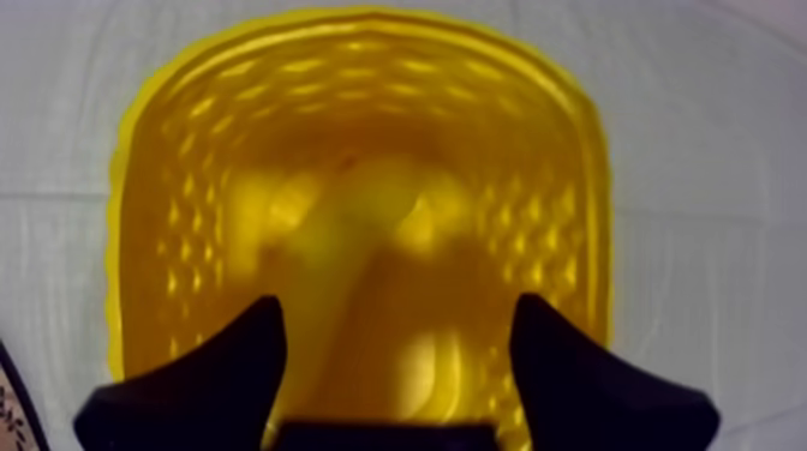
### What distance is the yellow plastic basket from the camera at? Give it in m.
0.252 meters

